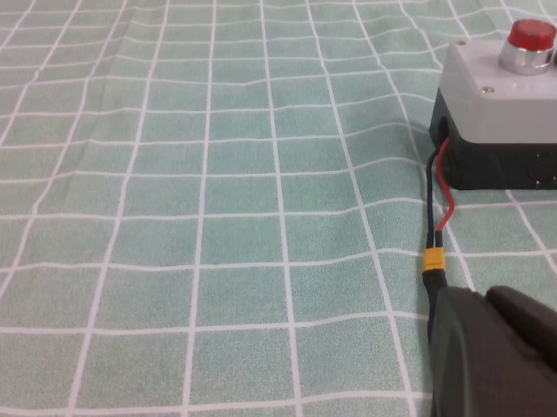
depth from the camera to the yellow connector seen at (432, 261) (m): 0.268
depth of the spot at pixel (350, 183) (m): 0.331
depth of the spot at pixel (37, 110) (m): 0.427
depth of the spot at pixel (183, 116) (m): 0.407
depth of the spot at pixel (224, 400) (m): 0.232
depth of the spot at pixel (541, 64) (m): 0.287
